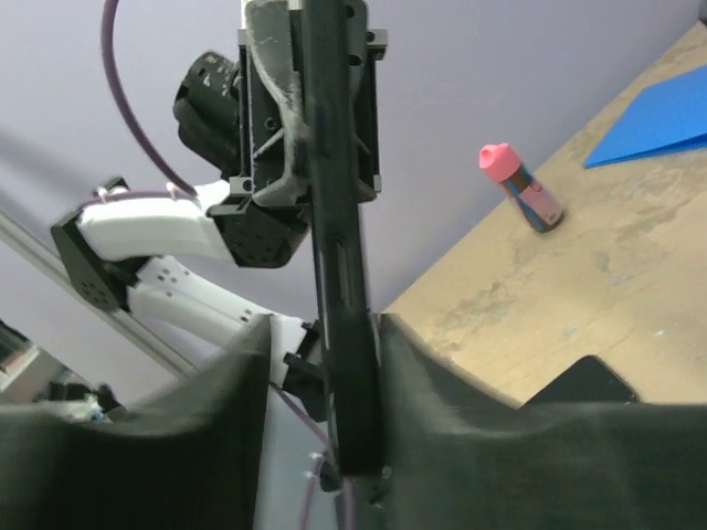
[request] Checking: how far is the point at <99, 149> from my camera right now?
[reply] 28.5 inches
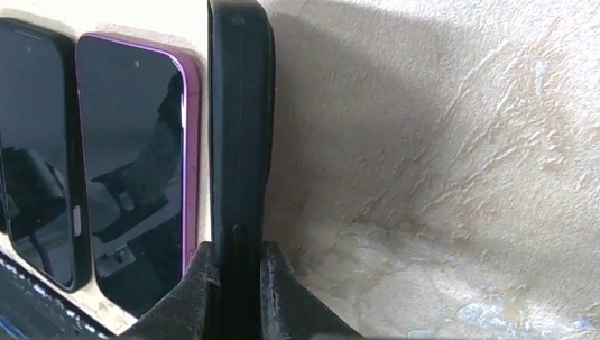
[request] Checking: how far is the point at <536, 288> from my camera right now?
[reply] 5.8 inches
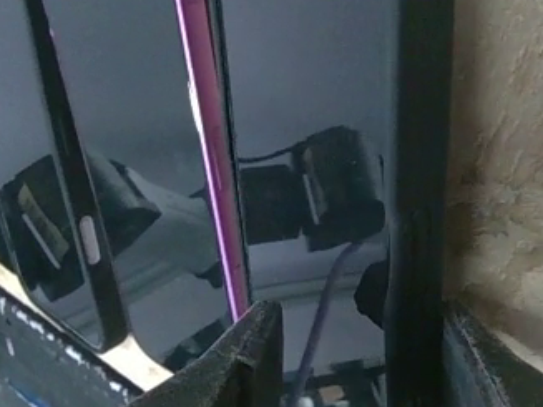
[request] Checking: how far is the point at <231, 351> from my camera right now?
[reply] 4.4 inches
